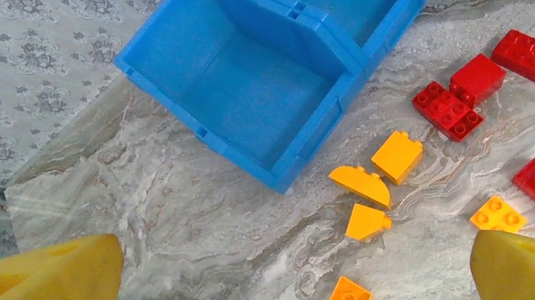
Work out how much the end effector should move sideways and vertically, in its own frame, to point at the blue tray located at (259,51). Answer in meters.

0.048 to the left, 0.048 down

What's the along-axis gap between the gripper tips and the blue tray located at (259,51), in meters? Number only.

0.403

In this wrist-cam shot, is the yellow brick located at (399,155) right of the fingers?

Yep.

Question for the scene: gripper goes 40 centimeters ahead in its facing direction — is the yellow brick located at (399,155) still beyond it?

Nope.

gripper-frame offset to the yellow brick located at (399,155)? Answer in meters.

0.101 to the right, 0.102 down, 0.220 forward

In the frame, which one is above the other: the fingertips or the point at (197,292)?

The fingertips.

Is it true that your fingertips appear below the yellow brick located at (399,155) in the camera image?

Yep.

